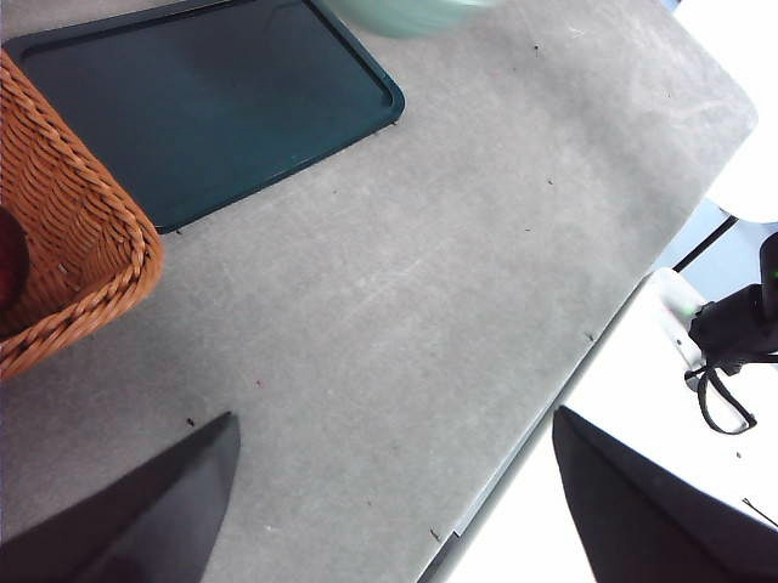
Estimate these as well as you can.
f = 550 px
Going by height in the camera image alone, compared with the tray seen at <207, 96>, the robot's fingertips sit lower.
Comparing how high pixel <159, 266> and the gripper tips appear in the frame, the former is higher.
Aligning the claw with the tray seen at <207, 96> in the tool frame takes 14.1 cm left and 6.3 cm up.
